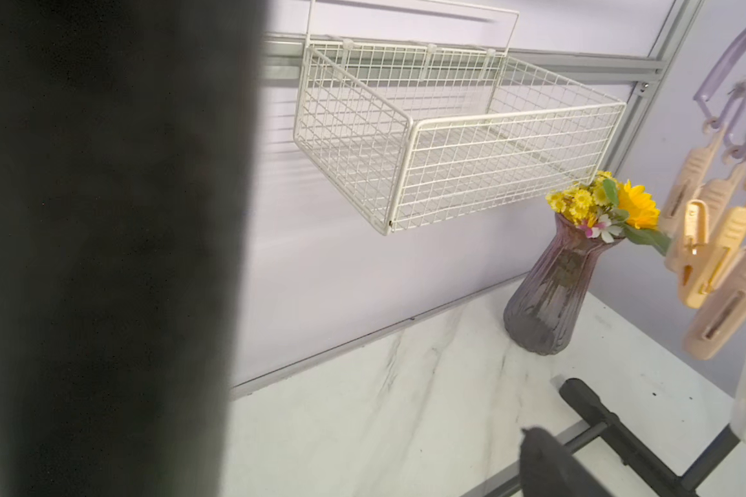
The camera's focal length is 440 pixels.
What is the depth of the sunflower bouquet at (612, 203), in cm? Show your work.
Actual size ~ 7.0 cm
Edges: (603, 239), (618, 183)
Size in the image = sqrt((618 - 603)**2 + (239 - 183)**2) = 58 px
Depth = focal length * actual size / size in the image = 440 * 7.0 / 58 = 53.1 cm
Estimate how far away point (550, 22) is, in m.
0.556
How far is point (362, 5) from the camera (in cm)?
39.8
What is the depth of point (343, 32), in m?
0.399
